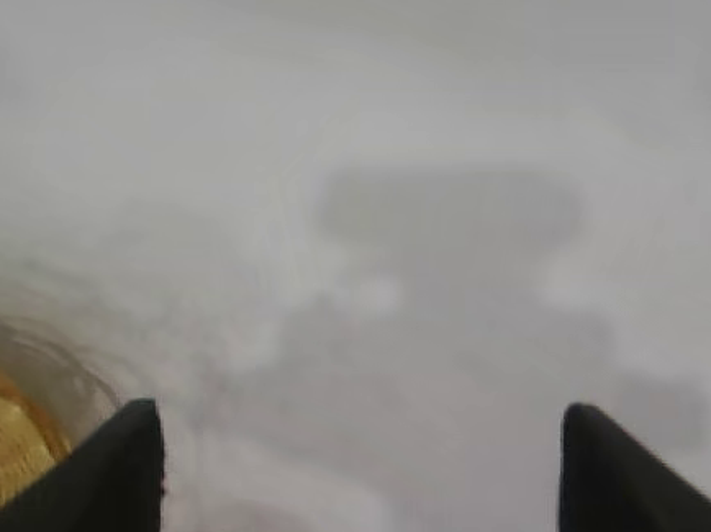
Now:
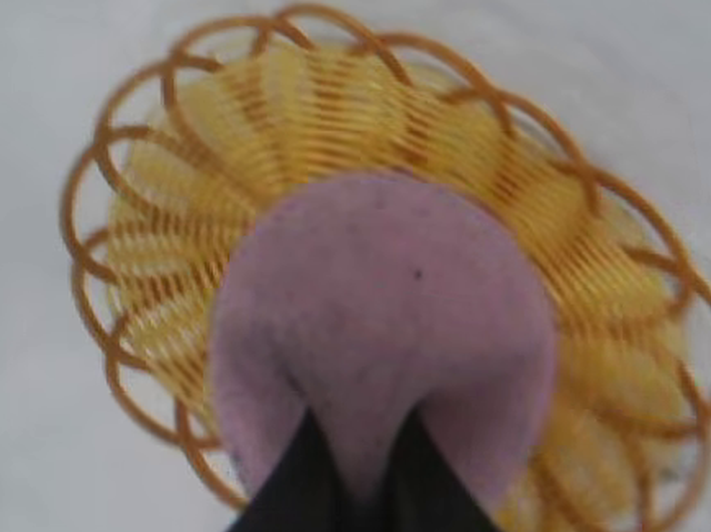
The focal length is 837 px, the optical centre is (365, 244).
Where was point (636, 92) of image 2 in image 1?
[43, 254]
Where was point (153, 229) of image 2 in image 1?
out of view
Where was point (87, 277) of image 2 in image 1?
out of view
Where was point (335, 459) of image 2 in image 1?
on the gripper
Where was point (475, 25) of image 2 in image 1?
out of view
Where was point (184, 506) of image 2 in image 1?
out of view
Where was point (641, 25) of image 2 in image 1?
[32, 202]
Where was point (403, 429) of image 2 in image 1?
on the gripper
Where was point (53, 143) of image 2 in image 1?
out of view
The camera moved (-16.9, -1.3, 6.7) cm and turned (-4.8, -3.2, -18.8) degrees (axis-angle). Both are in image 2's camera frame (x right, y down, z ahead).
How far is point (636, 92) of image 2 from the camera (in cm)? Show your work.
In image 1: (43, 254)
Lens distortion: small
Without the rotation = (43, 254) rotated by (4.8, 3.2, 18.8) degrees = (118, 90)
Parallax in x = 118 - 636 = -518 px
Pixels from centre = 118 - 365 = -247 px
Depth = (focal length × move right - pixels from centre × move ahead) / parallax = (837 × (-16.9) - (-247) × 6.7) / (-518) = (-14145.3 - (-1654.9)) / (-518) = -12490.4 / (-518) = 24.1 cm
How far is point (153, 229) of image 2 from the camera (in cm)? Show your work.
In image 1: out of view, so can't triangulate
Estimated depth ≈ 23.0 cm
